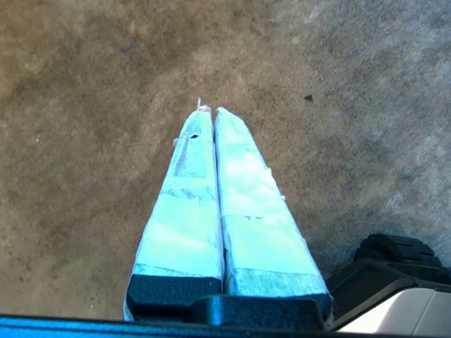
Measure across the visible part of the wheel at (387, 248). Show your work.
Actual size ≈ 10.1 cm
Edge pixels: (359, 246), (433, 252)
Size in pixels = √((433 − 359)² + (252 − 246)²) = 74 px
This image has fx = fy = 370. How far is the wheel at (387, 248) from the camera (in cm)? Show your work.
Depth = focal length × actual size / size in pixels = 370 × 10.1 / 74 = 50.5 cm
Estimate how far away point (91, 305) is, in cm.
57.7
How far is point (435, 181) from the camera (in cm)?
58.8
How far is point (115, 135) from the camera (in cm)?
57.4
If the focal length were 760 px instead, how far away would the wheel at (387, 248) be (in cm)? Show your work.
Depth = focal length × actual size / size in pixels = 760 × 10.1 / 74 = 103.7 cm
